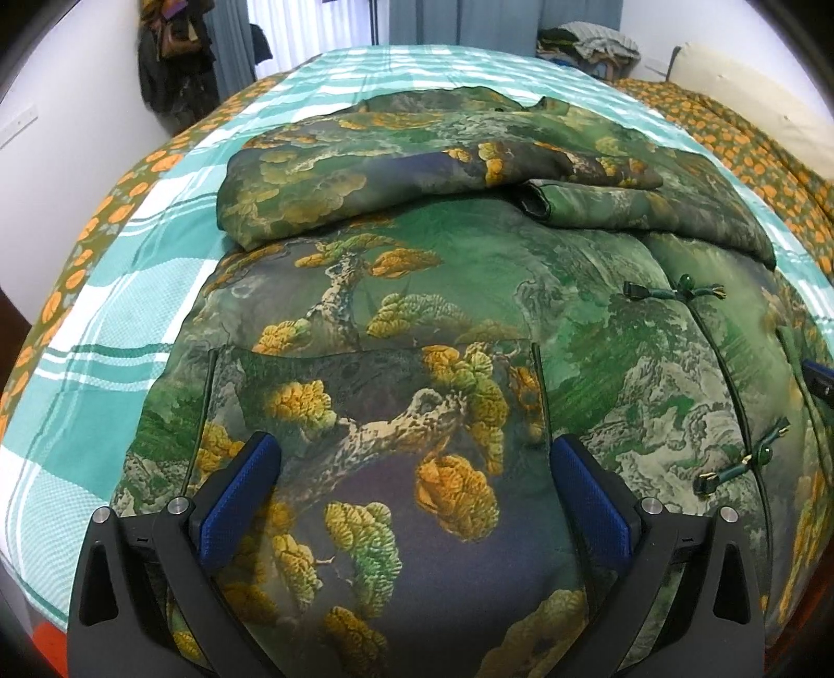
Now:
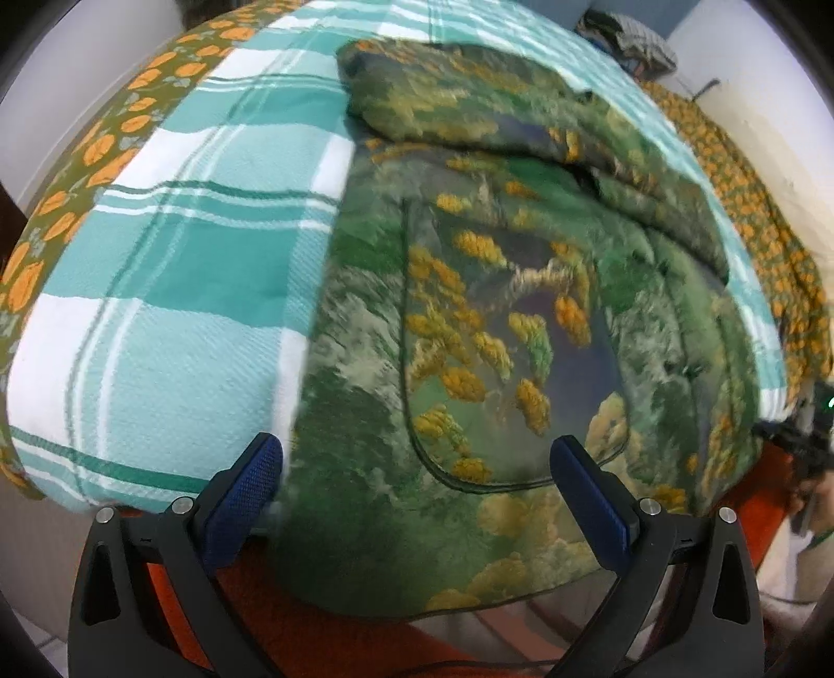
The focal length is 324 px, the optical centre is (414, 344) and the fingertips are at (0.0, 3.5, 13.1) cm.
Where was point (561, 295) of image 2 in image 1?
[431, 455]
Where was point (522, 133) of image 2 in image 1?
[404, 171]
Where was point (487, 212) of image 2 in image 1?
[329, 330]
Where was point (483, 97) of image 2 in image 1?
[360, 148]
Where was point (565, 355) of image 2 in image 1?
[429, 561]
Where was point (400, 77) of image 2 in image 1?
[252, 169]
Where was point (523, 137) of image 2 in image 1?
[406, 177]
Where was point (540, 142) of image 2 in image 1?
[436, 173]
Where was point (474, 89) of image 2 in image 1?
[351, 145]
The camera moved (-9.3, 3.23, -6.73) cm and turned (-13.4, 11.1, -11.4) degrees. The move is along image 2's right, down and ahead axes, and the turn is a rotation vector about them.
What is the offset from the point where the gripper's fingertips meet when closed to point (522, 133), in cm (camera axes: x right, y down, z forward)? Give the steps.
In image 1: (404, 171)
Lens distortion: too large to triangulate
Depth ≈ 19.7 cm
Right of the camera ≈ 8.1 cm
Down from the camera ≈ -16.0 cm
Offset = (right, down, depth) - fingertips = (8.1, -16.0, 19.7) - (0.0, 3.5, 13.1) = (8.1, -19.5, 6.6) cm
Between the fingers? no
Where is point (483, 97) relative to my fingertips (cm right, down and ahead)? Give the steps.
In image 1: (360, 148)
Lens distortion: too large to triangulate
Depth ≈ 20.4 cm
Right of the camera ≈ 5.7 cm
Down from the camera ≈ -20.3 cm
Offset = (right, down, depth) - fingertips = (5.7, -20.3, 20.4) - (0.0, 3.5, 13.1) = (5.7, -23.8, 7.3) cm
Between the fingers? no
